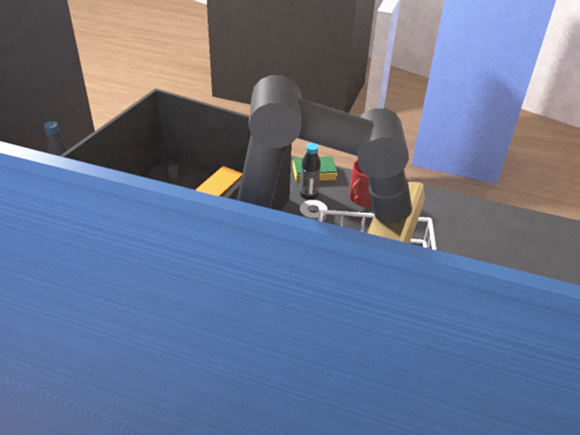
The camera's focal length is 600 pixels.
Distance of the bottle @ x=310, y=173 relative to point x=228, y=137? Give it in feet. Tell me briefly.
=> About 0.8 feet, straight-line.
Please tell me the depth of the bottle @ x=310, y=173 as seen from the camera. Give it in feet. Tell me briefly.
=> 5.0 feet or so.
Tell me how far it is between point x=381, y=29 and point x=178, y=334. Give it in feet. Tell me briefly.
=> That's roughly 6.4 feet.
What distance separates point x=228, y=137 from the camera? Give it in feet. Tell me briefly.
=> Point x=228, y=137 sits about 5.1 feet away.
